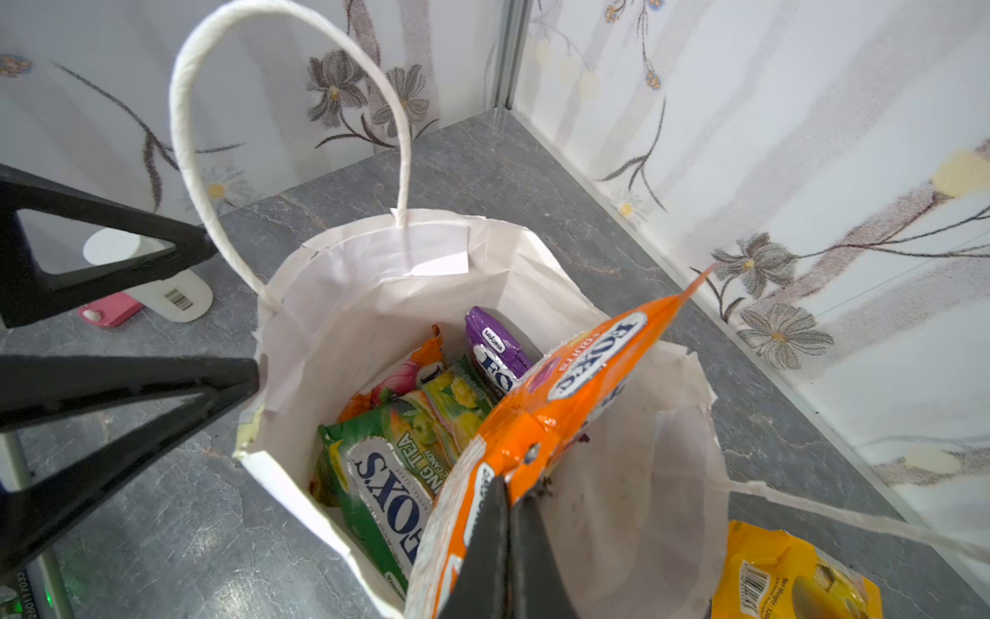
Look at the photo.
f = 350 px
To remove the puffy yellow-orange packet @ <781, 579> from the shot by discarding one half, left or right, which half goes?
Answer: right
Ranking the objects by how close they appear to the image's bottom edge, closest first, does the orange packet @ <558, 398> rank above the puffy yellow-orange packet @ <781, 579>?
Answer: no
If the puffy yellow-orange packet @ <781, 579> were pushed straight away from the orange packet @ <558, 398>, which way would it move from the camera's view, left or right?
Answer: right
